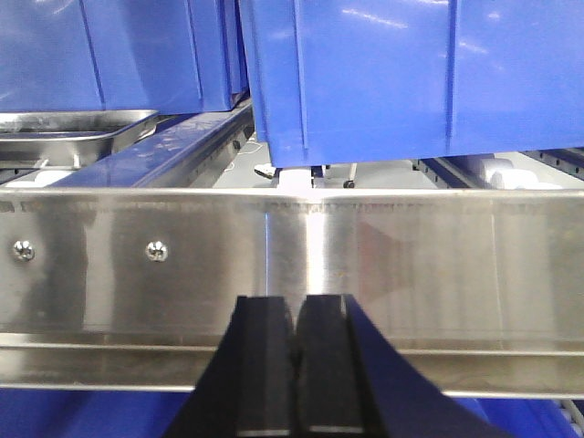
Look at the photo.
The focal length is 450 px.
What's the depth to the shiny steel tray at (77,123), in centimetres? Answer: 49.6 cm
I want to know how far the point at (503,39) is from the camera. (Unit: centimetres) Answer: 29.8 cm
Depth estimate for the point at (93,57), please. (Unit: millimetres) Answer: 477 mm
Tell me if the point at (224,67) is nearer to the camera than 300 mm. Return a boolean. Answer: False
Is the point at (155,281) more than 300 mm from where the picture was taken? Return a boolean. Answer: False
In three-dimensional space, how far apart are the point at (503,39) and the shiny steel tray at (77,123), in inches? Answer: 16.6 in
